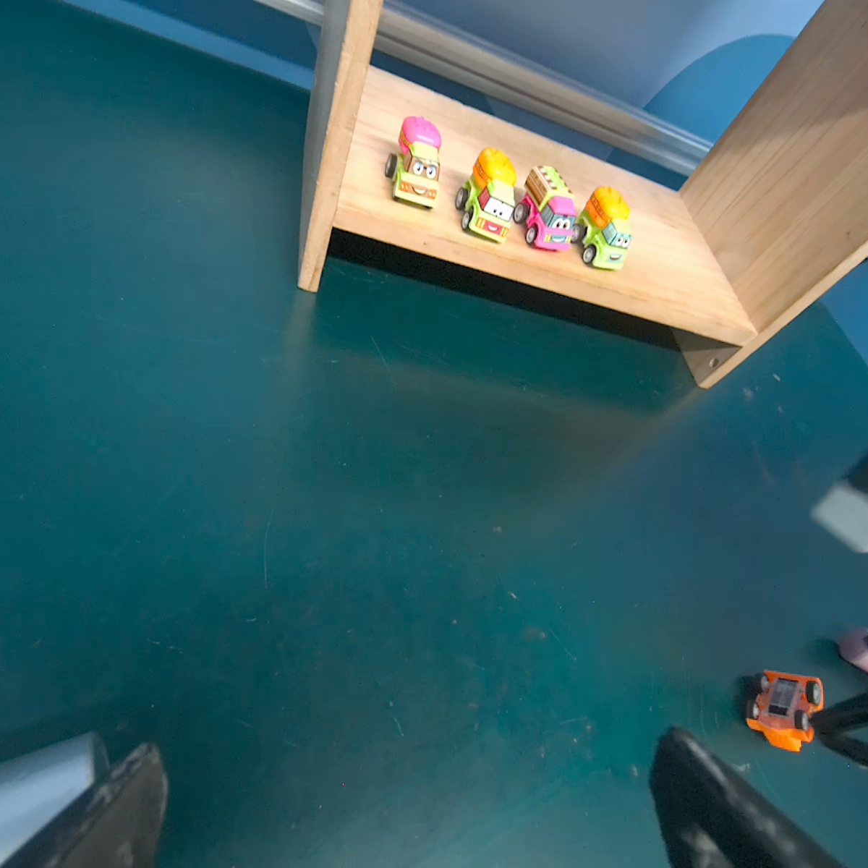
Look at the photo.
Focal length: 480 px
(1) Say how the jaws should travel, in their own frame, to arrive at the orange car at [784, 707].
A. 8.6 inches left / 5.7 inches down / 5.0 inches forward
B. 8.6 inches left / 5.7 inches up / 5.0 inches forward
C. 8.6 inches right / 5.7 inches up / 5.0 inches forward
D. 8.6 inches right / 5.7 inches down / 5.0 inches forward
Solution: D
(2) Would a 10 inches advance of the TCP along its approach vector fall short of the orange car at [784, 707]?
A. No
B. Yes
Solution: A
